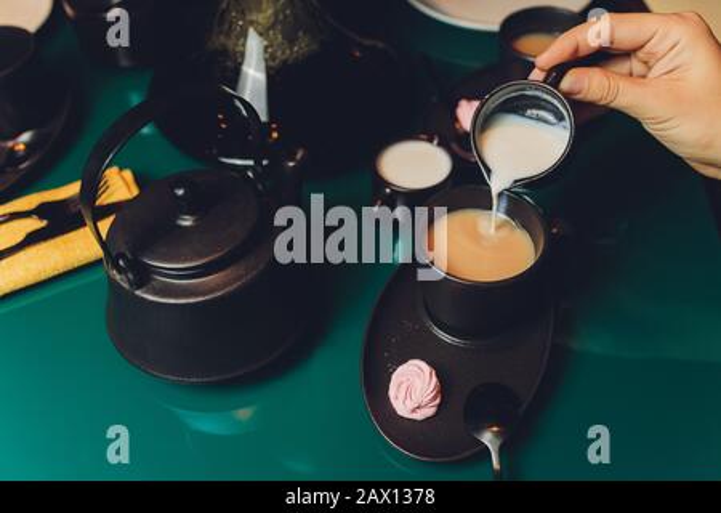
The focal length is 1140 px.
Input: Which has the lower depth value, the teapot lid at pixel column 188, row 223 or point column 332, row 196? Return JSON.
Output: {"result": "teapot lid at pixel column 188, row 223"}
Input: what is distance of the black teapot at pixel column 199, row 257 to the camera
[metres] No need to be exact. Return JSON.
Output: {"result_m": 0.74}
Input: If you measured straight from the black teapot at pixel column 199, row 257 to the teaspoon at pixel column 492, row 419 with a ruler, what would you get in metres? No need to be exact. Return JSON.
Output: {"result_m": 0.22}
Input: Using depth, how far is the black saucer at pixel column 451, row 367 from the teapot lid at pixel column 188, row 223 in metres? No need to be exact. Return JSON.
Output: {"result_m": 0.21}
